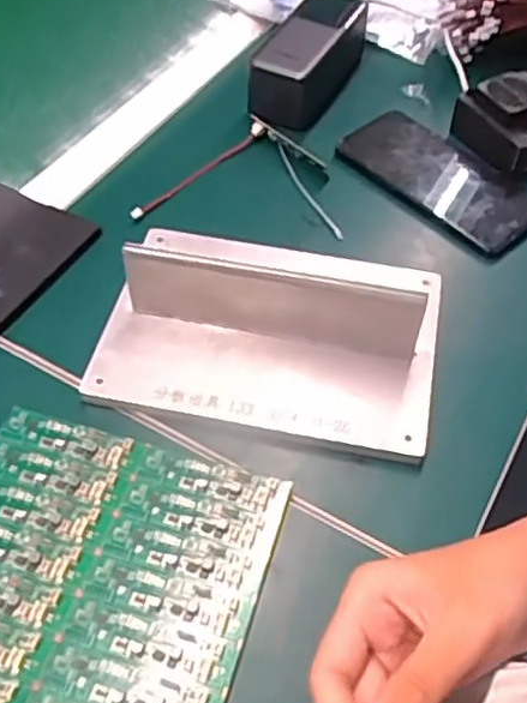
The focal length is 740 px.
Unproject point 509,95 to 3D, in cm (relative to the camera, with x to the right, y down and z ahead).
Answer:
(18.1, -18.8, 54.3)

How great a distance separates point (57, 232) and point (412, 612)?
346 mm

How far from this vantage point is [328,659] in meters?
0.284

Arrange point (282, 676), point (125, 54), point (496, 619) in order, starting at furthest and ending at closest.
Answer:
point (125, 54)
point (282, 676)
point (496, 619)

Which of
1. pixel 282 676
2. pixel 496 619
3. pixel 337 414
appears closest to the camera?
pixel 496 619

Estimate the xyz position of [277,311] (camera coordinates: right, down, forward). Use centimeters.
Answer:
(0.8, -2.4, 43.4)

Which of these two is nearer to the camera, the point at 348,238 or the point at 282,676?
the point at 282,676

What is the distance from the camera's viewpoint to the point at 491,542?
1.036ft

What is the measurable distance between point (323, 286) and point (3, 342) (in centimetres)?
20.4

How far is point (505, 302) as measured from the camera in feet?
1.626

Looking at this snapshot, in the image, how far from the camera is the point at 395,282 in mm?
491

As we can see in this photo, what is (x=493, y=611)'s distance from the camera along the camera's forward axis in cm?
28.5

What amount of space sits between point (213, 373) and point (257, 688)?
0.561 feet

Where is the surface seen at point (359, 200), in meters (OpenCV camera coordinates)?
(0.070, -0.110, 0.541)

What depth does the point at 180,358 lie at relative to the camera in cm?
44.5

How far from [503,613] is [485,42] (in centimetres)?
49.8

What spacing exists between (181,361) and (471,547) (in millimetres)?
201

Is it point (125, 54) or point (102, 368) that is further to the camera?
point (125, 54)

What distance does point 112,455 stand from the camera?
16.20 inches

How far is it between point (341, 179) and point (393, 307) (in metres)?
0.170

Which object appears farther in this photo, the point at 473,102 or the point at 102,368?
the point at 473,102

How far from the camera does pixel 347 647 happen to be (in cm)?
28.8

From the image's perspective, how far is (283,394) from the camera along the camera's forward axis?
16.96 inches
